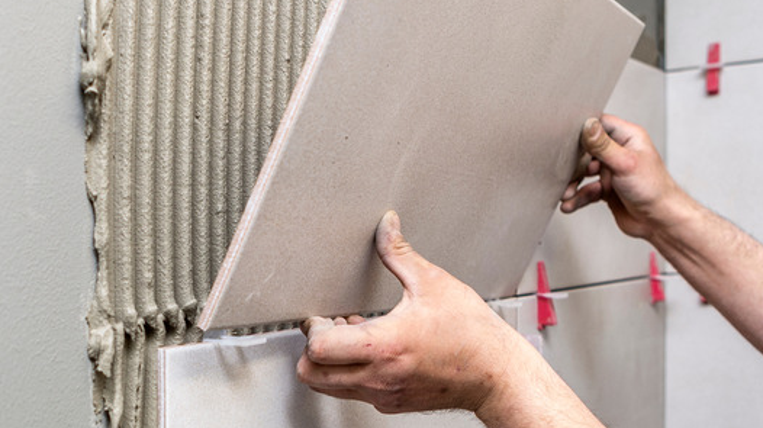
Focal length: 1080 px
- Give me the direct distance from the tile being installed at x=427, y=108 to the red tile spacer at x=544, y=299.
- 433 mm
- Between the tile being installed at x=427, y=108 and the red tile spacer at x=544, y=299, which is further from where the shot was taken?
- The red tile spacer
